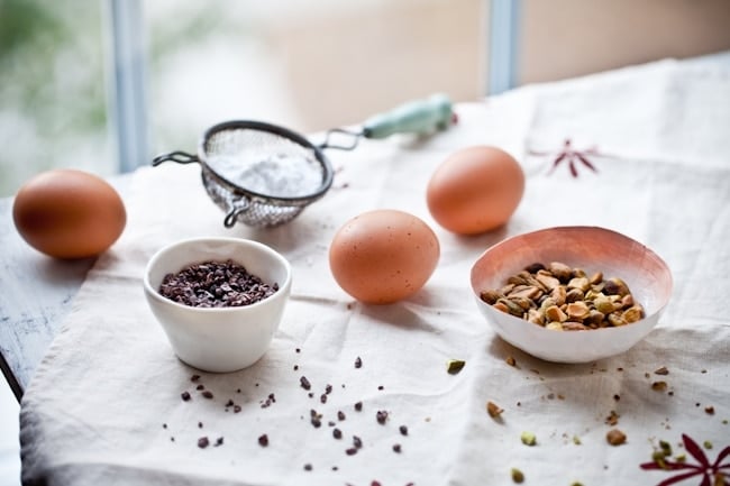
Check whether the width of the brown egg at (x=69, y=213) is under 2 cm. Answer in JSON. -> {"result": false}
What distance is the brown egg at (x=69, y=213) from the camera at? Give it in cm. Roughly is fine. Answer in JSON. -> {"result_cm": 73}
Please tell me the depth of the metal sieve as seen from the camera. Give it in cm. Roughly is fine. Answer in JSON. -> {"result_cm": 80}
